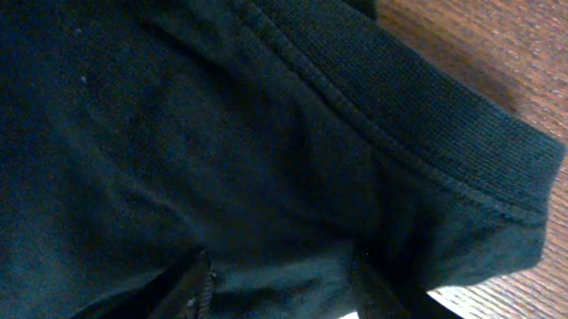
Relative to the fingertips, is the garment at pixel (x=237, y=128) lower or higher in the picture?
higher
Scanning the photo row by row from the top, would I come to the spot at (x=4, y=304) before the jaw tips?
no
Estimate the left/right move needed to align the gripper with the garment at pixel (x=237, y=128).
1.4 cm to the left
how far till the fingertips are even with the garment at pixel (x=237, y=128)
1.5 cm
